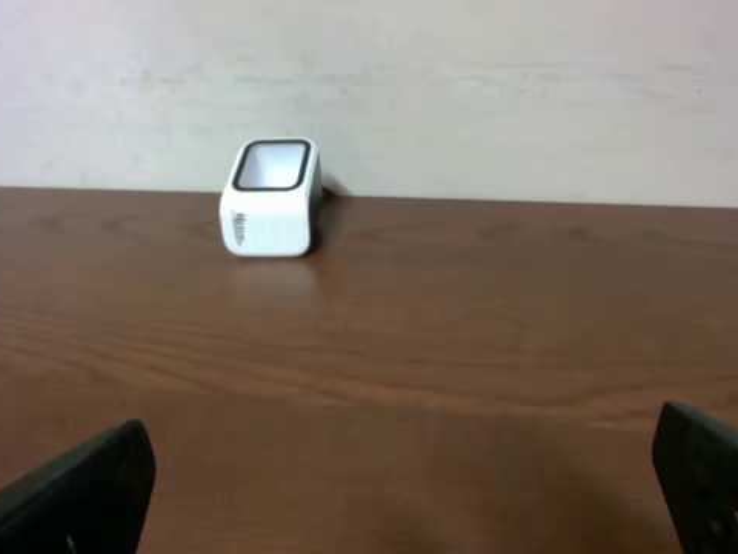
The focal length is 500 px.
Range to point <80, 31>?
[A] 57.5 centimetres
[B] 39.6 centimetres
A
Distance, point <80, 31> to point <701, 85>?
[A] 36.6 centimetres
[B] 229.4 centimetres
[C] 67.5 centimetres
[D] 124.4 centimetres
C
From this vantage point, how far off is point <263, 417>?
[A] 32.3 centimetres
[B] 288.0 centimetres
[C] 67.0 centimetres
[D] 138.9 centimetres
A
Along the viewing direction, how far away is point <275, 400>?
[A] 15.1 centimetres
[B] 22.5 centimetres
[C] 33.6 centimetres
C
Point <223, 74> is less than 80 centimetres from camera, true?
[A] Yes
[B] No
A
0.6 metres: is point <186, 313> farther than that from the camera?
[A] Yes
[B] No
B
